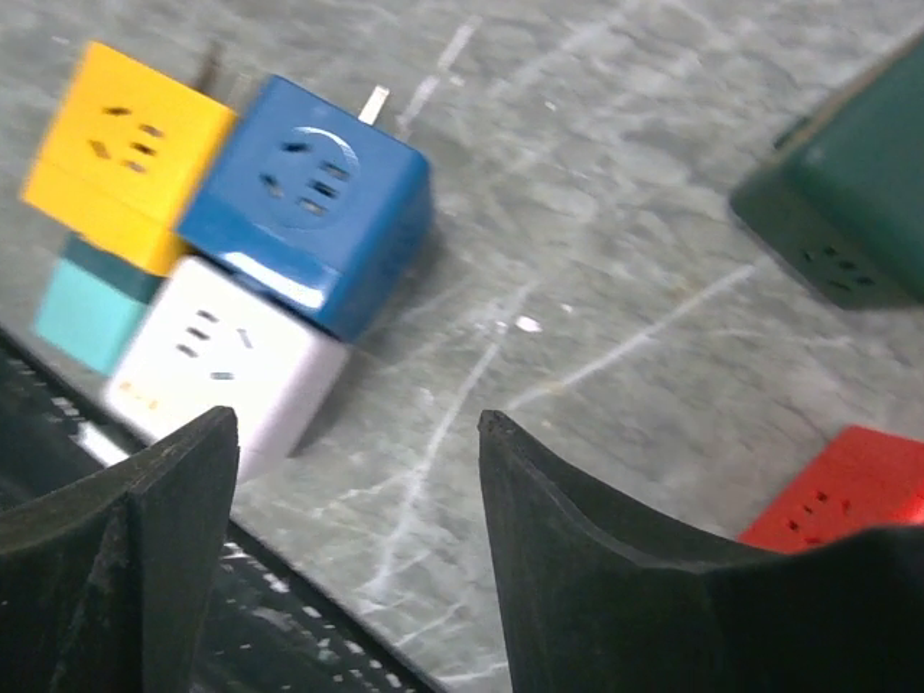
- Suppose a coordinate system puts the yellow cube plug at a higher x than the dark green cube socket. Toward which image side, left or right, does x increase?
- left
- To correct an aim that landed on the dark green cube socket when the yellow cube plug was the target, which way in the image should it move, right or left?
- left
